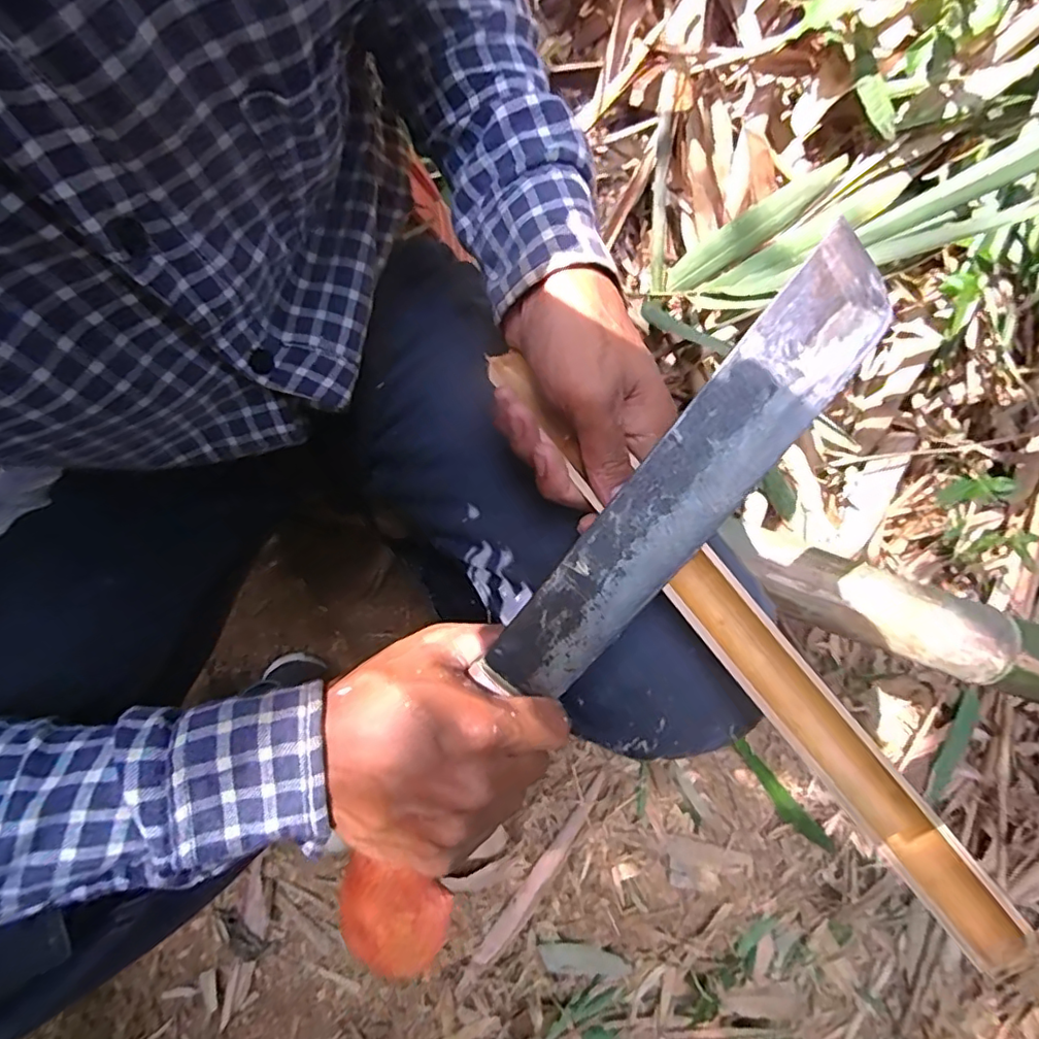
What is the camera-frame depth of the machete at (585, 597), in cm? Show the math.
Edge pixels: (863, 246), (351, 954)
Actual span across the line of sight ≈ 39.6 cm
Span in pixels = √((863 − 351)² + (954 − 246)²) = 874 px
Focal length ≈ 610 px
Depth = focal length × actual span ÷ span in pixels = 610 × 39.6 ÷ 874 = 27.6 cm
